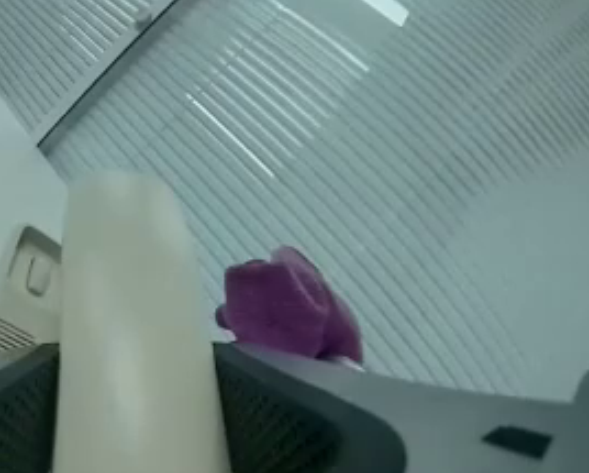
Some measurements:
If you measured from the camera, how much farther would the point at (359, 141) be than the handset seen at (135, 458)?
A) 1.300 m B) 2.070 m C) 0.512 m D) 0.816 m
C
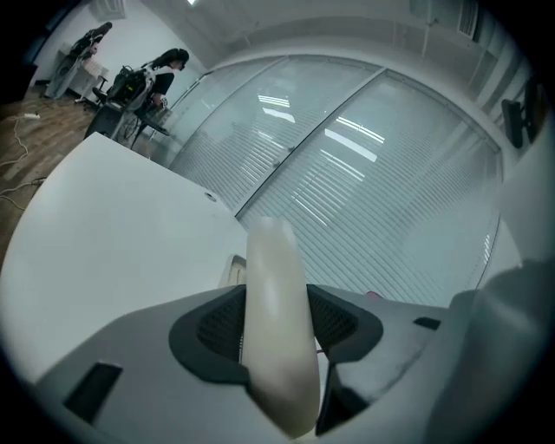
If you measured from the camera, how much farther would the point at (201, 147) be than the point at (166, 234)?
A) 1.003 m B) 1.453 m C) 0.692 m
C
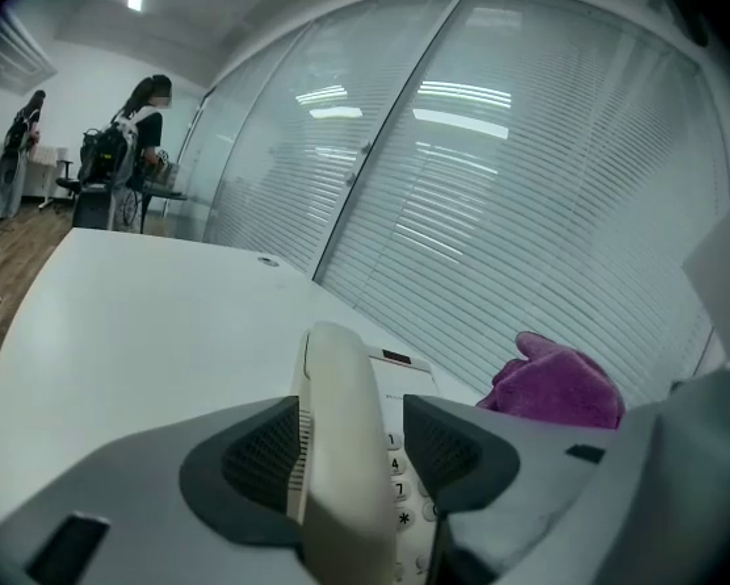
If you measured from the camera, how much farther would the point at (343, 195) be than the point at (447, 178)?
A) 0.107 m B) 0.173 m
A
